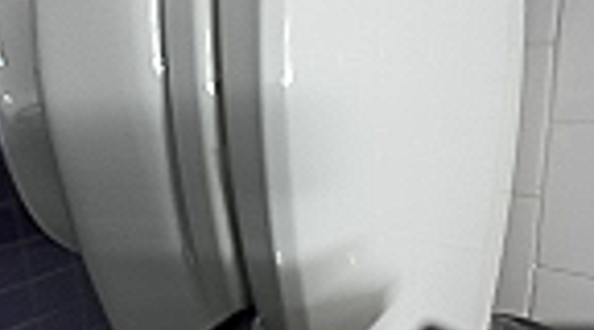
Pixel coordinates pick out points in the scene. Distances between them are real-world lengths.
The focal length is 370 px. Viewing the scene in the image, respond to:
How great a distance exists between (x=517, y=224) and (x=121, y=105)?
420 millimetres

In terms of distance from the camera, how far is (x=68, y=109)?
12.8 centimetres

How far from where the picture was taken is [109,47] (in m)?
0.12

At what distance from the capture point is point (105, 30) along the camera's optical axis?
11.7 centimetres

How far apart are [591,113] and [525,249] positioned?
0.15m

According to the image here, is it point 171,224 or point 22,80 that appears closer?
point 171,224

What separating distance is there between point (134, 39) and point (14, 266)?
476 mm

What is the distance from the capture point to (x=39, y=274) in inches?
18.54

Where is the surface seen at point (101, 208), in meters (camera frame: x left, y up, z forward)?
(0.070, -0.016, 0.134)

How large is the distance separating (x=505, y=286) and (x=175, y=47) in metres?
0.45

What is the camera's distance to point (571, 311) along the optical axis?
0.38 meters

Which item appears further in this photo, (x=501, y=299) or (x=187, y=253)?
(x=501, y=299)

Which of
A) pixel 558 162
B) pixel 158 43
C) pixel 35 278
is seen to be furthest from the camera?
pixel 35 278

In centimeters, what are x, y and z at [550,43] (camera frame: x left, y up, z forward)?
(-24.9, 11.9, 36.2)

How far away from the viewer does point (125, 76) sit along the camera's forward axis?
117 mm

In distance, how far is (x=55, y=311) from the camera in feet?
1.59

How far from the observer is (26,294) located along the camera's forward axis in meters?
0.46
